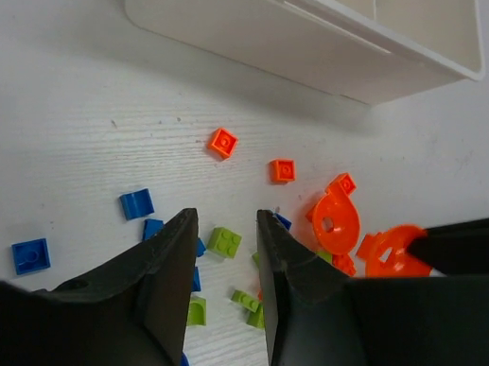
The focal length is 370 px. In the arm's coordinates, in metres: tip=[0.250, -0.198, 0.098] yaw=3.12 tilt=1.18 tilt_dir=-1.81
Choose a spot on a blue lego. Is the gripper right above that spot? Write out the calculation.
Blue lego: pixel (30, 255)
Spot straight below the gripper: (163, 235)
Error right in the picture ≈ -0.073 m
Error up in the picture ≈ -0.014 m
Picture right, in the arm's axes = (cos(yaw), sin(yaw)) = (cos(3.12), sin(3.12)) = (-1.000, 0.022)
Picture up, in the arm's axes = (-sin(yaw), cos(yaw)) = (-0.022, -1.000)
Move = error right · picture right + error up · picture up = -0.073 · (-1.000, 0.022) + (-0.014) · (-0.022, -1.000) = (0.073, 0.012) m
New position = tip + move = (0.250, -0.198) + (0.073, 0.012) = (0.323, -0.186) m
Length of the move = √(0.073² + 0.012²) = 0.074 m
Lined up (within 0.02 m)? 0.074 ≥ 0.02, so no
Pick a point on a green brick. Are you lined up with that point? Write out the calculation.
Green brick: pixel (223, 242)
Spot straight below the gripper: (163, 235)
Error right in the picture ≈ 0.036 m
Error up in the picture ≈ -0.004 m
Picture right, in the arm's axes = (cos(yaw), sin(yaw)) = (cos(3.12), sin(3.12)) = (-1.000, 0.022)
Picture up, in the arm's axes = (-sin(yaw), cos(yaw)) = (-0.022, -1.000)
Move = error right · picture right + error up · picture up = 0.036 · (-1.000, 0.022) + (-0.004) · (-0.022, -1.000) = (-0.036, 0.005) m
New position = tip + move = (0.250, -0.198) + (-0.036, 0.005) = (0.214, -0.193) m
Length of the move = √((-0.036)² + 0.005²) = 0.036 m
Lined up (within 0.02 m)? 0.036 ≥ 0.02, so no
